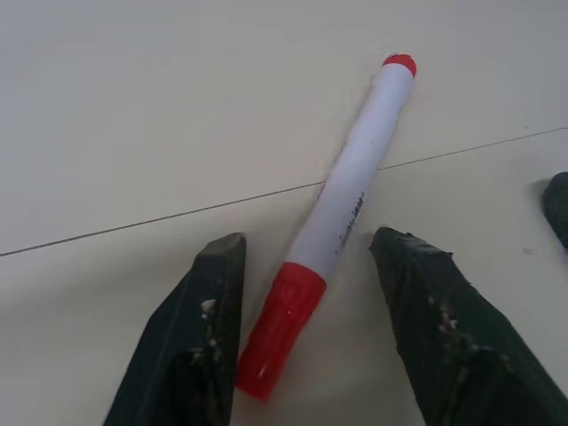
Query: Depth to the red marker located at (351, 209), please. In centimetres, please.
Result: about 10.4 centimetres
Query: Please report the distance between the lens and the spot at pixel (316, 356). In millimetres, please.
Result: about 94 millimetres
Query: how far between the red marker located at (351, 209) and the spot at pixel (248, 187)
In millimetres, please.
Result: about 34 millimetres
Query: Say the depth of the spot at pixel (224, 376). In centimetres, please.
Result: about 6.7 centimetres
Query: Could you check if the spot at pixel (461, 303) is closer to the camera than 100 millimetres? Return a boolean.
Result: true
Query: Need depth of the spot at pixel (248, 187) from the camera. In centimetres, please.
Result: about 11.5 centimetres
